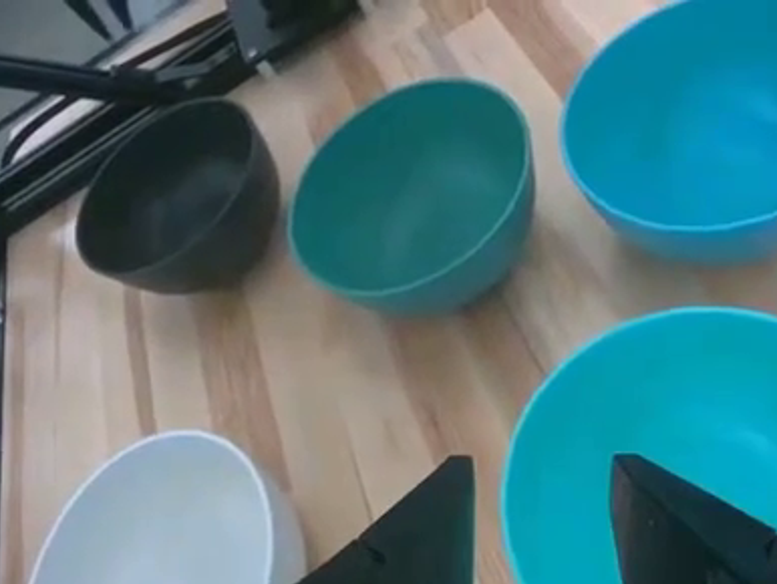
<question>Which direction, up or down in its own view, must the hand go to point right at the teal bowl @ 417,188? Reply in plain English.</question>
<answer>Go up.</answer>
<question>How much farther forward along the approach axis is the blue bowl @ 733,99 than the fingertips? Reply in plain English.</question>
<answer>29.8 centimeters in the pointing direction.</answer>
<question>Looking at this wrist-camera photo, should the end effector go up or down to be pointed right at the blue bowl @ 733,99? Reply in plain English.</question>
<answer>Needs to go up.</answer>
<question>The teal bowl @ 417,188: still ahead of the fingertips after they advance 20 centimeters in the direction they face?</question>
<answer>yes</answer>
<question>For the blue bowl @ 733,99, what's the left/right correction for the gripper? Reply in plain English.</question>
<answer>Around 13.2 centimeters right.</answer>
